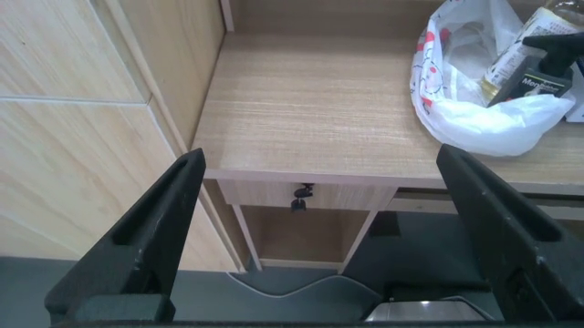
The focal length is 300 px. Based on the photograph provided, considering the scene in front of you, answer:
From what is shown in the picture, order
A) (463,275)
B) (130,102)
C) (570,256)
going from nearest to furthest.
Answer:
(570,256)
(130,102)
(463,275)

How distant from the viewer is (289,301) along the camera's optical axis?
39.82 inches

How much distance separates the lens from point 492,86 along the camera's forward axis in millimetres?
487

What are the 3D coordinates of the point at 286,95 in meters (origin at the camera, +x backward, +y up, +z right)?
(-0.511, 0.129, -0.010)

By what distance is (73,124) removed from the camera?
14.94 inches

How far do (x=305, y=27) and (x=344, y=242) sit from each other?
614 millimetres

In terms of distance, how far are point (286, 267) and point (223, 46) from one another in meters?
0.772

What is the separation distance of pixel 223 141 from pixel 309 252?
24.87 inches

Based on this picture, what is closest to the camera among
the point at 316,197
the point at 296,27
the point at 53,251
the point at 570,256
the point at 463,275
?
the point at 570,256

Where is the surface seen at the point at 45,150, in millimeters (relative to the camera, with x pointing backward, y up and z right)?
(-435, 31, -361)

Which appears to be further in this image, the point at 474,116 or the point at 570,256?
the point at 474,116

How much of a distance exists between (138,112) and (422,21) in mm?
600

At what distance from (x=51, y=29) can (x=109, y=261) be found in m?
0.300

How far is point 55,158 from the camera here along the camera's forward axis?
1.486 ft

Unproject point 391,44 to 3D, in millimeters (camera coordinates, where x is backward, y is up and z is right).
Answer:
(-598, 254, 196)

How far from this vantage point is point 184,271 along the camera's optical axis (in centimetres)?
105.9

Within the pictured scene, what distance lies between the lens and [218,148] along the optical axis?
449mm

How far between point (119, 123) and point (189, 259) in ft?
2.048

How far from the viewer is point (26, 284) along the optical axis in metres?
1.055

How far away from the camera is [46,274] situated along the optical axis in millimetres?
1075

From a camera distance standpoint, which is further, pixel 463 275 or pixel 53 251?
pixel 463 275

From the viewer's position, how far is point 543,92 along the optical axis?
419 millimetres

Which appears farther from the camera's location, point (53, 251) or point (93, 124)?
point (53, 251)
